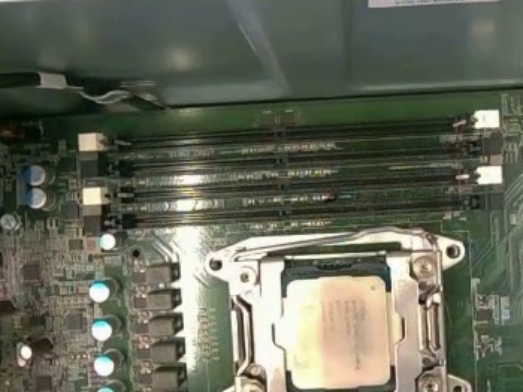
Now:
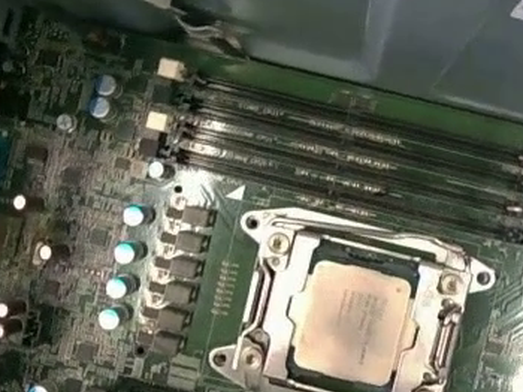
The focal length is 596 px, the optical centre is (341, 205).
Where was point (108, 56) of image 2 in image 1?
[31, 146]
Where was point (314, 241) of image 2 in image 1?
[279, 264]
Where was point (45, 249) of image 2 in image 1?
[25, 348]
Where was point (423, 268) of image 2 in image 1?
[391, 259]
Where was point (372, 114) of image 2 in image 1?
[298, 126]
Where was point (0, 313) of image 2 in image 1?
out of view
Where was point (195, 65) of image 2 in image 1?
[114, 130]
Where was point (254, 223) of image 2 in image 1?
[218, 264]
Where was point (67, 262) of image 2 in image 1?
[52, 354]
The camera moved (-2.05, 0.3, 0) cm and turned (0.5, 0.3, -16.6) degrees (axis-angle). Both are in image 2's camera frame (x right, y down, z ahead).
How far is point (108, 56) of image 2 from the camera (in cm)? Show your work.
In image 1: (31, 146)
Lens distortion: small
Corrected for the turn = (31, 146) rotated by (-0.5, -0.3, 16.6) degrees = (57, 64)
Parallax in x = 57 - 108 = -51 px
Pixels from centre = 57 - 341 = -284 px
Depth = (focal length * move right - pixels from centre * move ahead) / parallax = (596 * (-2.05) - (-284) * 0) / (-51) = (-1221.8 - 0) / (-51) = -1221.8 / (-51) = 24.0 cm
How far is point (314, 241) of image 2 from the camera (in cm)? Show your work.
In image 1: (279, 264)
Lens distortion: small
Corrected for the turn = (279, 264) rotated by (-0.5, -0.3, 16.6) degrees = (261, 249)
Parallax in x = 261 - 314 = -53 px
Pixels from centre = 261 - 341 = -80 px
Depth = (focal length * move right - pixels from centre * move ahead) / parallax = (596 * (-2.05) - (-80) * 0) / (-53) = (-1221.8 - 0) / (-53) = -1221.8 / (-53) = 23.1 cm
